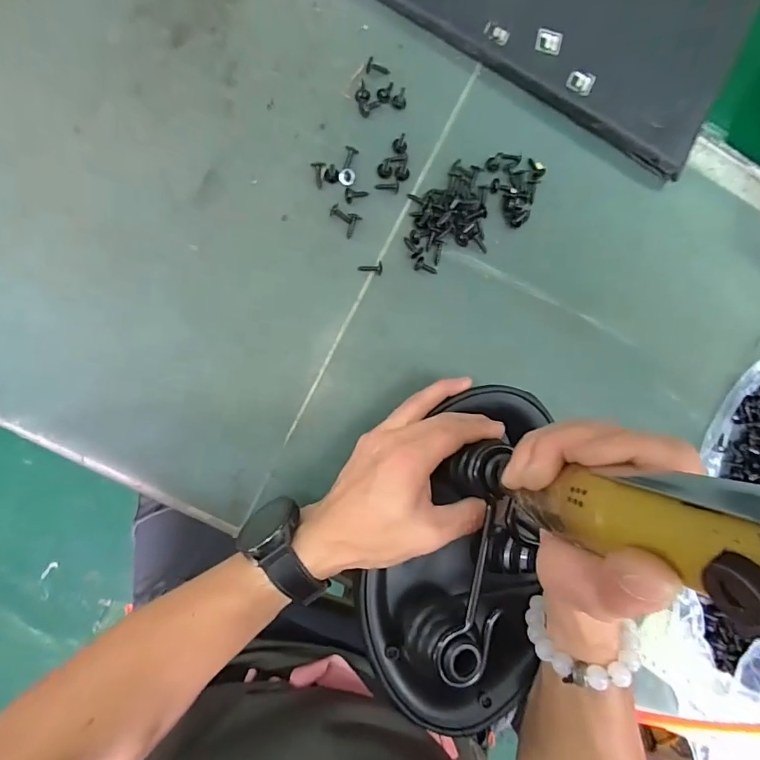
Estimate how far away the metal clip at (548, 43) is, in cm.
42.1
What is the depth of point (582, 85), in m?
0.422
